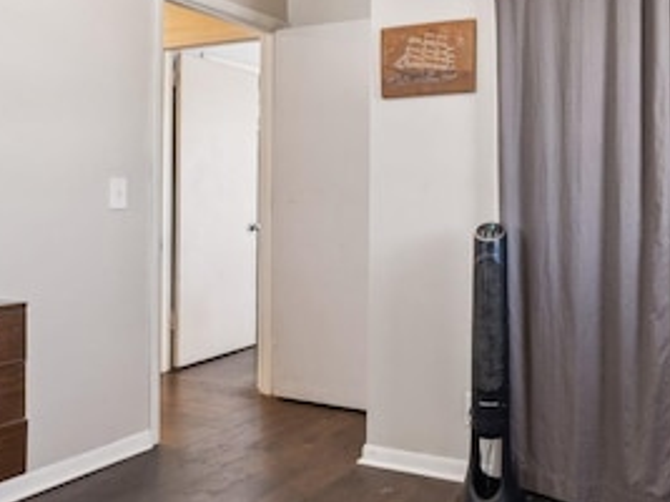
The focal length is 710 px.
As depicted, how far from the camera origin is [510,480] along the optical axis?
2538mm

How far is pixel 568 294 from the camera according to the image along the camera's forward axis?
8.09 feet

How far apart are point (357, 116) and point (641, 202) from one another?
1.86 metres

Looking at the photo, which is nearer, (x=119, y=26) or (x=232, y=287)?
(x=119, y=26)

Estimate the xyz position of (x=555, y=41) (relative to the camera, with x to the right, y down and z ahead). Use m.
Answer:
(0.81, -0.76, 2.43)

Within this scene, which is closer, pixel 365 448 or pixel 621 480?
pixel 621 480

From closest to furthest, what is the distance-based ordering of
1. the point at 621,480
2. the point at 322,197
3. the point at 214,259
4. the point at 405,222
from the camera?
the point at 621,480 < the point at 405,222 < the point at 322,197 < the point at 214,259

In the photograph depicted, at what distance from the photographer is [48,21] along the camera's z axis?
297 cm

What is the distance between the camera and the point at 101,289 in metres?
3.26

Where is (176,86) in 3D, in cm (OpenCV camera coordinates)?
(-98, -108, 478)

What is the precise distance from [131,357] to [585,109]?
2.24 m

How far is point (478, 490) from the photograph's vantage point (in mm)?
2557

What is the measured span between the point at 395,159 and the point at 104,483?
5.64 feet

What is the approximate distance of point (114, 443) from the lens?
332cm

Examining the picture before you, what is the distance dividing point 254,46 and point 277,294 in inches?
86.3

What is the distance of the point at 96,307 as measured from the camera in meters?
3.24

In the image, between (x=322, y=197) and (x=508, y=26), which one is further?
(x=322, y=197)

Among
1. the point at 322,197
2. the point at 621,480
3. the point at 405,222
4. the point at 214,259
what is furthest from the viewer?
the point at 214,259

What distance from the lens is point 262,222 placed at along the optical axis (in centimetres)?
419

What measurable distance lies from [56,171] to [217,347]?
239 centimetres

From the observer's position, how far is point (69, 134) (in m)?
3.08

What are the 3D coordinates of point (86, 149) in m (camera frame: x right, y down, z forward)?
(-0.99, -0.43, 3.15)

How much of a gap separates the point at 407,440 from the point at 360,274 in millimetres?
1087
